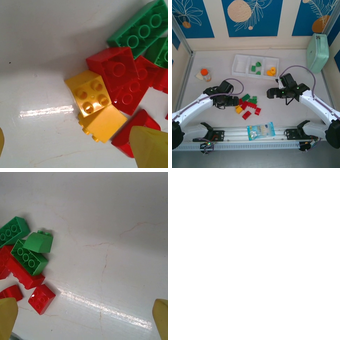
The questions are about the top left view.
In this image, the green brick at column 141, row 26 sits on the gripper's right.
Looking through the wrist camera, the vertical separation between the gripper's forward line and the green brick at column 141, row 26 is 6 cm up.
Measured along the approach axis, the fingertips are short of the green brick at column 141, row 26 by 8 cm.
